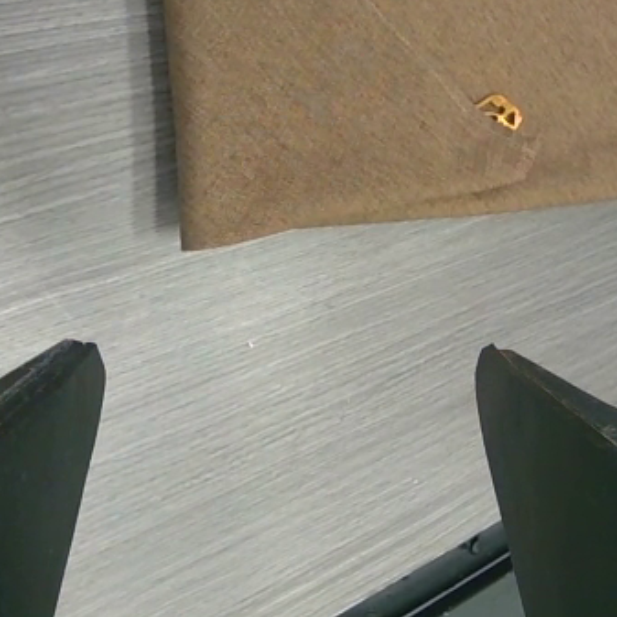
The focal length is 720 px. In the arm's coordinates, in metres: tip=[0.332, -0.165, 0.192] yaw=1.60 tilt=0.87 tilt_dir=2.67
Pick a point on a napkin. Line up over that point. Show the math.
Napkin: pixel (378, 6)
Where the gripper would land: (84, 257)
Offset right in the picture ≈ 0.144 m
Offset up in the picture ≈ 0.115 m
Picture right, in the arm's axes = (cos(yaw), sin(yaw)) = (cos(1.60), sin(1.60)) = (-0.029, 1.000)
Picture up, in the arm's axes = (-sin(yaw), cos(yaw)) = (-1.000, -0.029)
Move = offset right * picture right + offset up * picture up = 0.144 * (-0.029, 1.000) + 0.115 * (-1.000, -0.029) = (-0.119, 0.141) m
Target = tip + move = (0.332, -0.165) + (-0.119, 0.141) = (0.213, -0.024) m
Length of the move = sqrt((-0.119)^2 + 0.141^2) = 0.185 m
Lined up to begin with (within 0.02 m)? 0.185 >= 0.02, so no
